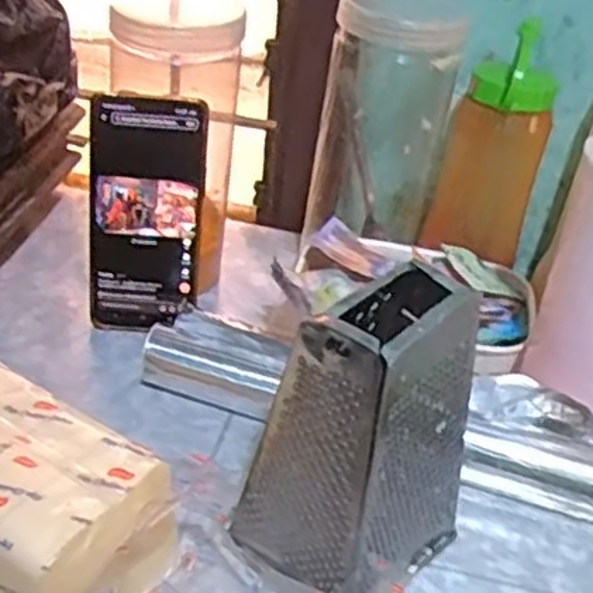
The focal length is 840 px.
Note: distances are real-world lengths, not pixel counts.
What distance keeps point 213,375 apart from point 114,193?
0.142 meters

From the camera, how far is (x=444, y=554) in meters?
0.478

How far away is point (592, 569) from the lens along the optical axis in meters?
0.484

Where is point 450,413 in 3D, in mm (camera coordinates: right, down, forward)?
(75, 59, 421)

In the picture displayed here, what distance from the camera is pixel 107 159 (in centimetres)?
58.7

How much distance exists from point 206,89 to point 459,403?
1.472 feet

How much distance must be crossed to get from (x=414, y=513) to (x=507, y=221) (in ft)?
0.979

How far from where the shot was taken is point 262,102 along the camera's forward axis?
0.808 m

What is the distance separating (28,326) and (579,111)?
44.1cm

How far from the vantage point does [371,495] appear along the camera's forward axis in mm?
388

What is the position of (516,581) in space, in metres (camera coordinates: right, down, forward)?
(0.122, 0.159, 0.470)

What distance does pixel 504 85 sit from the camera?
0.595m

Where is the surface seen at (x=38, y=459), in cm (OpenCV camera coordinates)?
(-12.6, 8.0, 39.6)

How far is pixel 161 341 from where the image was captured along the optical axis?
55.0 cm

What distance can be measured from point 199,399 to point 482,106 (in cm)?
28.4

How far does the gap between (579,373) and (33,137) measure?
42.4 centimetres

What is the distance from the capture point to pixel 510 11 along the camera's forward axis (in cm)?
64.6

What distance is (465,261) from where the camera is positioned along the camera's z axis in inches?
24.52
